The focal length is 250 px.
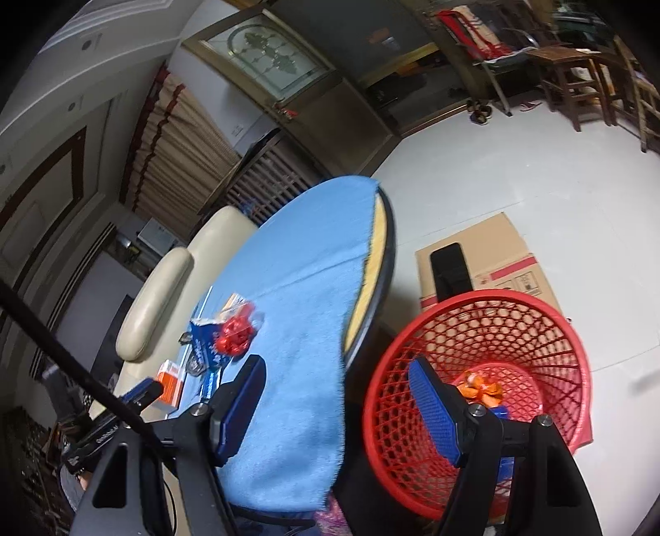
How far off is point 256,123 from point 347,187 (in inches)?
101.88

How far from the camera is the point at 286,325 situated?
391 millimetres

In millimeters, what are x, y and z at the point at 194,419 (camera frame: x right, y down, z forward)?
(-49, 45, 70)

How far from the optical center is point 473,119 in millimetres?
1503

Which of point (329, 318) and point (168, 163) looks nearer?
point (329, 318)

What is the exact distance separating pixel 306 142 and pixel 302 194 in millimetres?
1259

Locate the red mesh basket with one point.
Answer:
(569, 354)

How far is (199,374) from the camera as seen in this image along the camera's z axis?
49.7 centimetres

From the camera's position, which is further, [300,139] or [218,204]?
[218,204]

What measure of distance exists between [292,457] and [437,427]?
217 millimetres

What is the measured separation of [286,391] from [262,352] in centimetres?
11.6

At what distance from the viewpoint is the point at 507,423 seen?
0.216ft

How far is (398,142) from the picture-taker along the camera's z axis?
7.252 ft

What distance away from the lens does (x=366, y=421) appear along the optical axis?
0.249 metres

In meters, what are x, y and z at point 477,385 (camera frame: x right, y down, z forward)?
(0.198, 0.131, 0.294)

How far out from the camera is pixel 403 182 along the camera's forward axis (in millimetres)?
1702

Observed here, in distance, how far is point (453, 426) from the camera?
6.9cm
